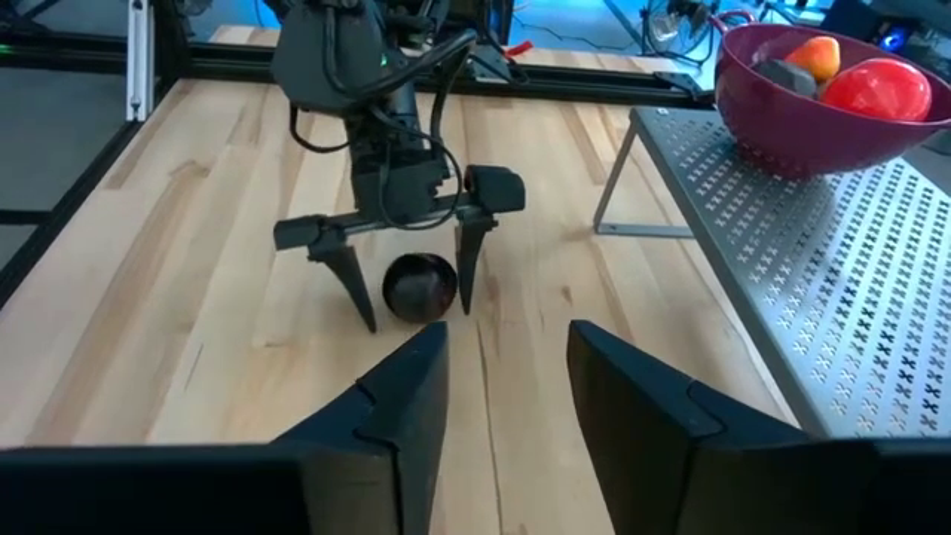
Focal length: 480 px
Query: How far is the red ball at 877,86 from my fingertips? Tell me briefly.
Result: Straight-line range from the fingertips to the red ball at 877,86: 12.7 in.
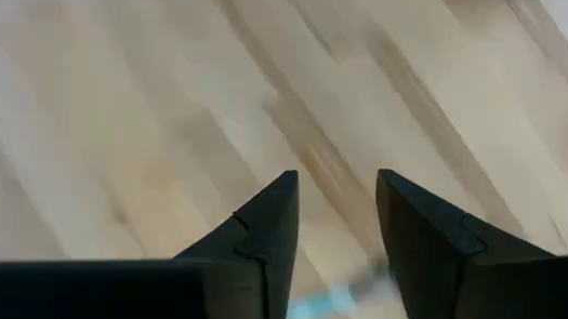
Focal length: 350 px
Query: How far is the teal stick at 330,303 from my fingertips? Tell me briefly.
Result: Straight-line range from the fingertips to the teal stick at 330,303: 6.4 in.
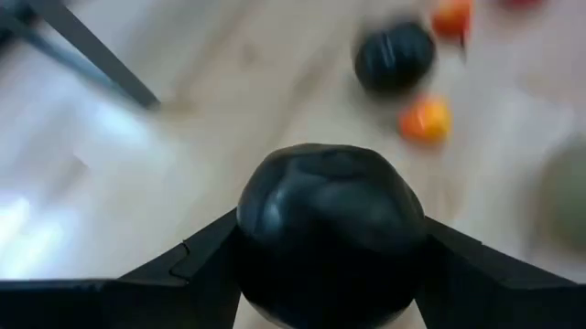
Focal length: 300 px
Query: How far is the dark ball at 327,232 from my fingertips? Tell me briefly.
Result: Straight-line range from the fingertips to the dark ball at 327,232: 1.5 in.
